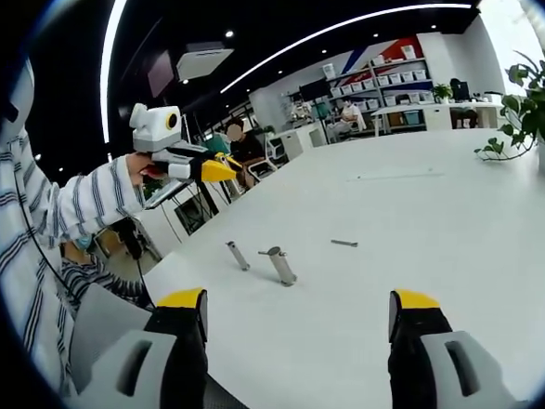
Query: Could you work out the distance between the spot at (273,182) and the spot at (445,133) in cm?
Result: 89
Query: Check whether the distance from the camera to the spot at (257,256) is below 90 cm. Write 1 for yes and 0 for no.
Result: 1
Query: Which one is closer to the lens, the spot at (386,139) or the spot at (178,158), in this image?
Result: spot at (178,158)
